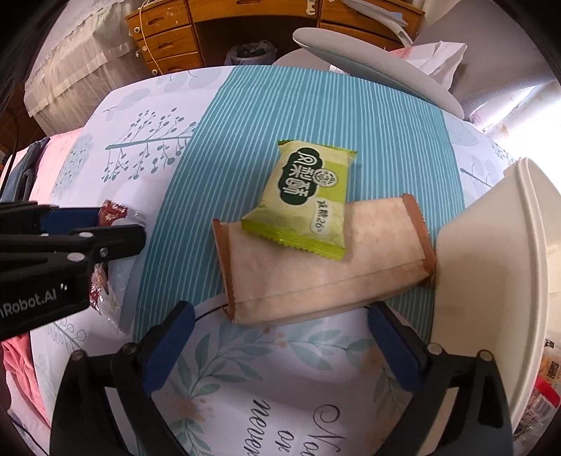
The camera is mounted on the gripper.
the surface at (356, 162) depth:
0.144 m
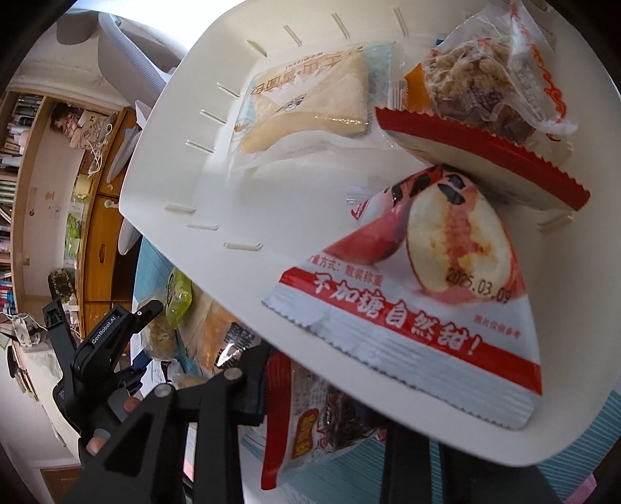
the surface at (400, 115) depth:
0.055 m
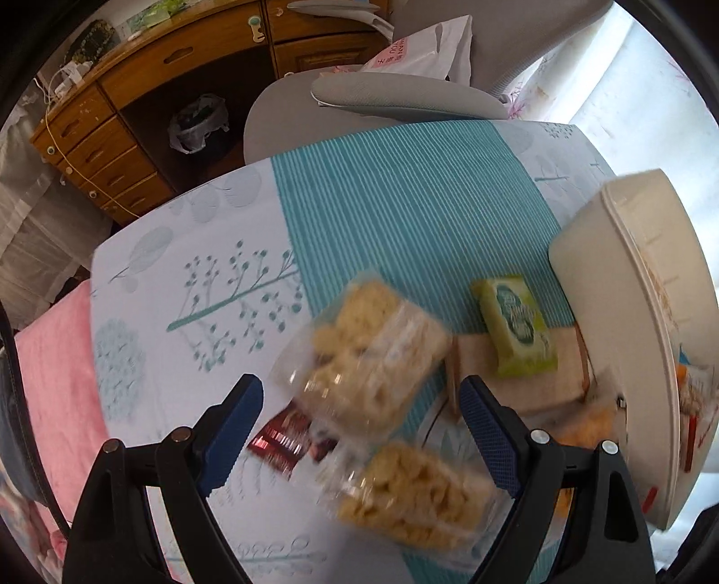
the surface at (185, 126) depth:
0.816 m
